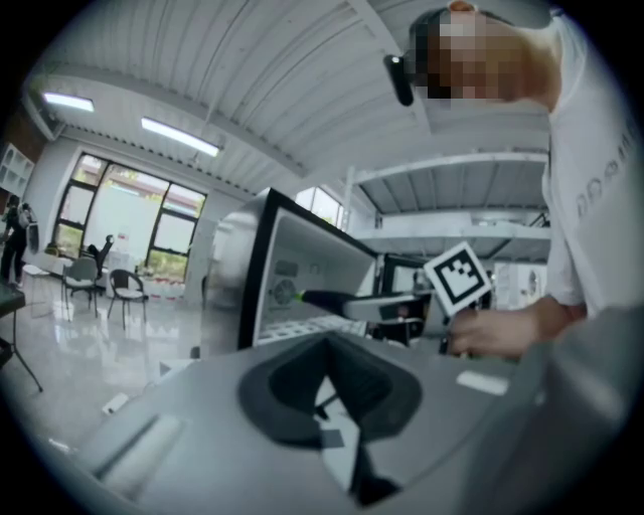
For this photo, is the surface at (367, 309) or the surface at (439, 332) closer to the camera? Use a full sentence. From the camera's viewpoint, the closer of the surface at (367, 309) and the surface at (439, 332) is the surface at (439, 332).
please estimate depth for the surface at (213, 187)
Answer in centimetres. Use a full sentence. The estimated depth of the surface at (213, 187) from the camera is 280.3 centimeters.
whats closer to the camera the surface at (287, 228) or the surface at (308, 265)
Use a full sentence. The nearer to the camera, of the surface at (287, 228) and the surface at (308, 265), is the surface at (287, 228).
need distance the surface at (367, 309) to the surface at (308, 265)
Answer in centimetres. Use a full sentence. The segment joining the surface at (367, 309) and the surface at (308, 265) has a length of 37.0 centimeters.
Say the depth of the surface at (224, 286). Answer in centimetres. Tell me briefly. The surface at (224, 286) sits 23.7 centimeters from the camera.
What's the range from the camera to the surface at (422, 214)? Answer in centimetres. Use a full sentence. Measured from the camera, the surface at (422, 214) is 119.4 centimeters away.
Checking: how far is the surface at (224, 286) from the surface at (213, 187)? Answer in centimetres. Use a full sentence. A straight line from the surface at (224, 286) to the surface at (213, 187) would be 380.9 centimeters long.
